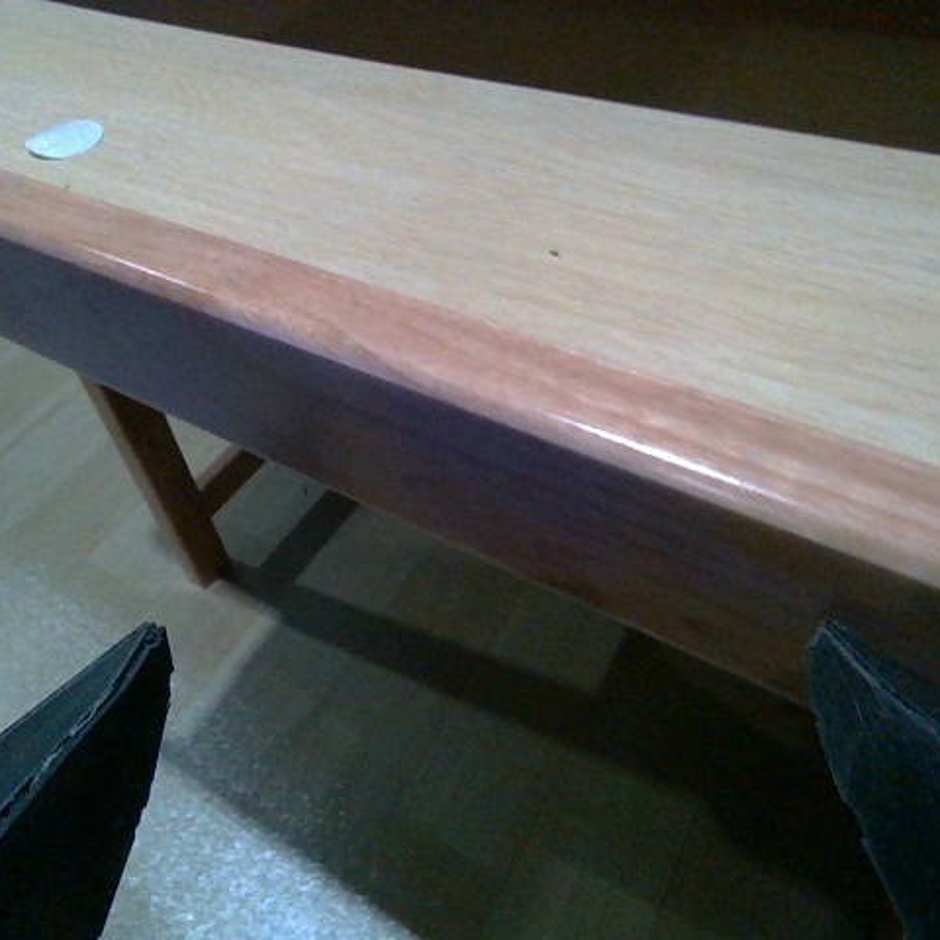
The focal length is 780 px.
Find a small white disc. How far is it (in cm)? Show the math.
Location: (67, 138)
Edge pixels: (28, 152), (103, 127)
Size in the image = sqrt((103 - 28)^2 + (152 - 127)^2) = 79 px
Physical size ≈ 2.4 cm
Depth = focal length * physical size / size in the image = 780 * 2.4 / 79 = 23.7 cm
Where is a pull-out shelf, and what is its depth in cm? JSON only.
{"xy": [574, 257], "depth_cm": 18.4}
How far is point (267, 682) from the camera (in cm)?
87.2
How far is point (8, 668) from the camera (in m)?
0.911
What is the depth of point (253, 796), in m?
0.798
